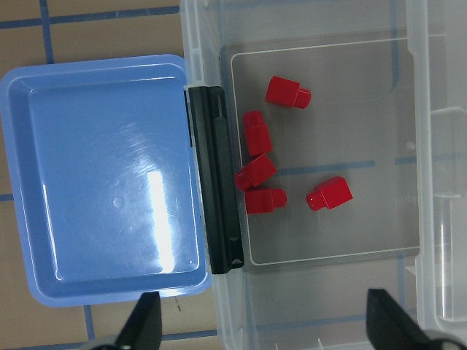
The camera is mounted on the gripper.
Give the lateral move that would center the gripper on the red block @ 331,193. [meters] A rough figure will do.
0.12 m to the right, approximately.
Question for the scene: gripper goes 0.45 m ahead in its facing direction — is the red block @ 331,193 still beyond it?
no
